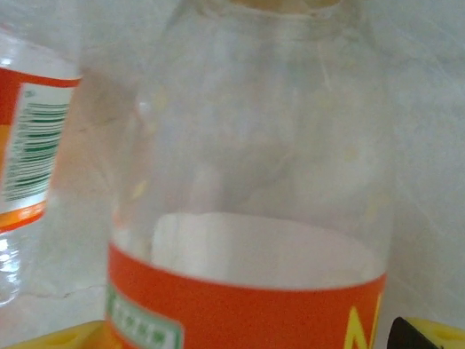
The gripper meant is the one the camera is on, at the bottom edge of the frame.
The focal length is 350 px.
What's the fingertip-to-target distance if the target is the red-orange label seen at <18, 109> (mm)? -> Something like 77 mm.
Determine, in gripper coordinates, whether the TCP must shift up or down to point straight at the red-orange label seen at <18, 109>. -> You'd move up.
